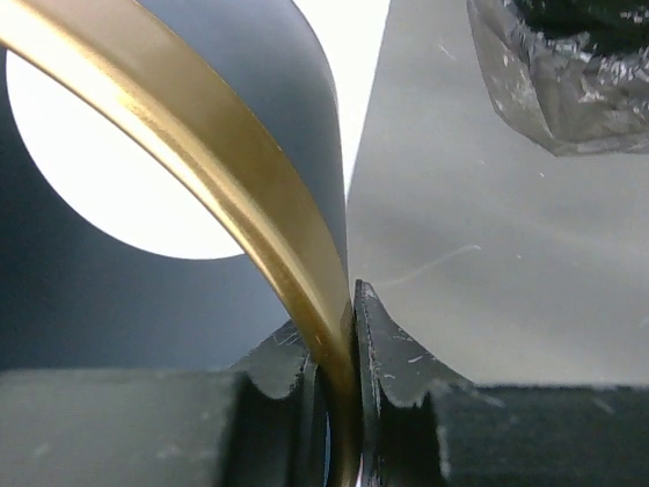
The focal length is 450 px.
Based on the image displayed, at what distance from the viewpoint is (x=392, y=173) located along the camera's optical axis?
0.73 m

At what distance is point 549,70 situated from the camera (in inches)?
11.44

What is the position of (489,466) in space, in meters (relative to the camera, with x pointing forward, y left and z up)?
(0.030, -0.011, -0.015)

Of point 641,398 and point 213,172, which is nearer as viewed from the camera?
point 641,398

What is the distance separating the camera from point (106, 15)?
0.225ft

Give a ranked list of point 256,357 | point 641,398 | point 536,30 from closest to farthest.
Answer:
point 641,398 → point 256,357 → point 536,30

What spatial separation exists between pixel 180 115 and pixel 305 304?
38 mm

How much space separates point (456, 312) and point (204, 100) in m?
0.62

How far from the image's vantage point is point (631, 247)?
47.3 centimetres

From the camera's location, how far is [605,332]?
497mm

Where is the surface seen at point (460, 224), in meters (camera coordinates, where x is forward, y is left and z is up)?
(0.639, -0.194, 0.027)

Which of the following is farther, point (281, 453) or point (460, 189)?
point (460, 189)

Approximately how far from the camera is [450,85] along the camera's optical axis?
2.102 ft

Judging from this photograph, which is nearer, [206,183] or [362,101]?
[206,183]

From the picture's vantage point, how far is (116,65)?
6.5cm

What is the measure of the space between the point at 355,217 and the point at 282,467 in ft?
2.46

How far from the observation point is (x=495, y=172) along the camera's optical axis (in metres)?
0.59

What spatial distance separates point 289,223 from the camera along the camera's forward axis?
0.262ft

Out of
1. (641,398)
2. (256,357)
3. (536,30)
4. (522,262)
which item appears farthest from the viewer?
(522,262)

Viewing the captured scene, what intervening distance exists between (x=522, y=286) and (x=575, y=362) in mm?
106

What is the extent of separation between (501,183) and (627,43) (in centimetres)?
33.2

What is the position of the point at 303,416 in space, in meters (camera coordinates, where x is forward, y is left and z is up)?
(0.073, 0.003, -0.028)
